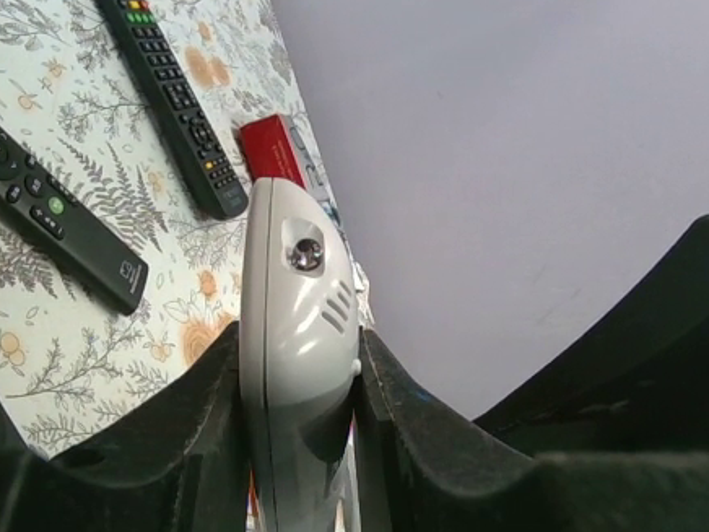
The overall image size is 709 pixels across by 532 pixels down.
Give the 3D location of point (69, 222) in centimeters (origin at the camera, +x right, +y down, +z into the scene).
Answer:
(-14.9, -2.3, 32.2)

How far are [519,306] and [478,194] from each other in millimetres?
142

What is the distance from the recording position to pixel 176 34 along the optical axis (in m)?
0.53

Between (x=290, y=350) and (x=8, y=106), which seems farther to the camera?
(x=8, y=106)

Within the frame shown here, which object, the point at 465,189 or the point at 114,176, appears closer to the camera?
the point at 114,176

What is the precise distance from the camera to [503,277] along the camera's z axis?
77.3 cm

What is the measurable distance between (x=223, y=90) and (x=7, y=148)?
0.30 m

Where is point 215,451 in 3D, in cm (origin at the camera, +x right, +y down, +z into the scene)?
(-1.8, 2.4, 8.3)

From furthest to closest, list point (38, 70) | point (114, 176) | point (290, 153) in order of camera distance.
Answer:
point (290, 153) > point (114, 176) > point (38, 70)

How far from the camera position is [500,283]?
774 millimetres

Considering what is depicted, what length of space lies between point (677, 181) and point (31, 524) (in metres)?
0.78

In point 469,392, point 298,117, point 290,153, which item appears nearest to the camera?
point 290,153

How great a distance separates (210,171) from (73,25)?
0.429ft

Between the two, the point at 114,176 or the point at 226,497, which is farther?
the point at 114,176

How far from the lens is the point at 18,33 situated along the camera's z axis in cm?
34.8

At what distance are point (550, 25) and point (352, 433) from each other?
717 millimetres

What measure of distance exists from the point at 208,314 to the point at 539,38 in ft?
1.72

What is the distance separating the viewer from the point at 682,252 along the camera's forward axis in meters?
0.15

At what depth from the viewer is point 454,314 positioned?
2.598 feet

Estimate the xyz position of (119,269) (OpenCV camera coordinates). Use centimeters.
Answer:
(-13.1, 0.2, 34.7)

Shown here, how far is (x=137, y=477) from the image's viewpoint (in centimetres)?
6.3

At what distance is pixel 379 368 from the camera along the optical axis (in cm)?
11.3

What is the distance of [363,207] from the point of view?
2.679ft
